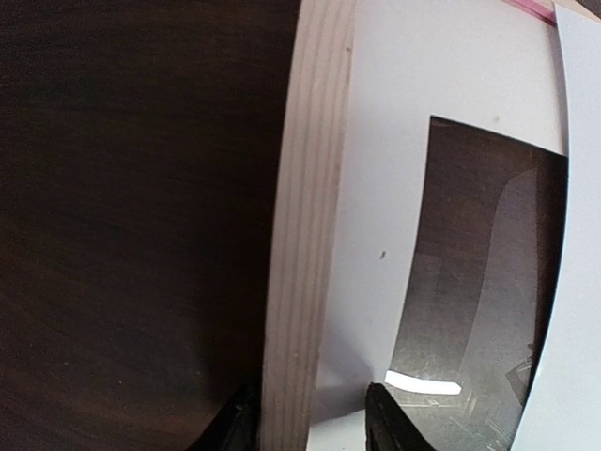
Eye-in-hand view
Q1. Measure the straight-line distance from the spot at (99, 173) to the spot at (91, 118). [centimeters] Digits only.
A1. 1.9

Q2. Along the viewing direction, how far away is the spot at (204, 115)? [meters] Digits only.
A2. 0.085

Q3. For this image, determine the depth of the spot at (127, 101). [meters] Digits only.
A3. 0.082

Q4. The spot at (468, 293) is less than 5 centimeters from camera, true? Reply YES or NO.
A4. NO

